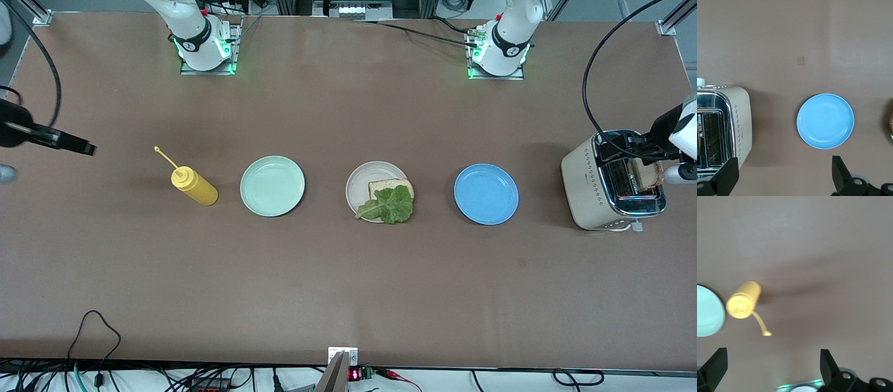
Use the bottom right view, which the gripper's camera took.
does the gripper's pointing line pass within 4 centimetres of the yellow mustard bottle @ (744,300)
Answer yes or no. No
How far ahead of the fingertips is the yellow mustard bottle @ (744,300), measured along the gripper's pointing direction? Around 0.227 metres
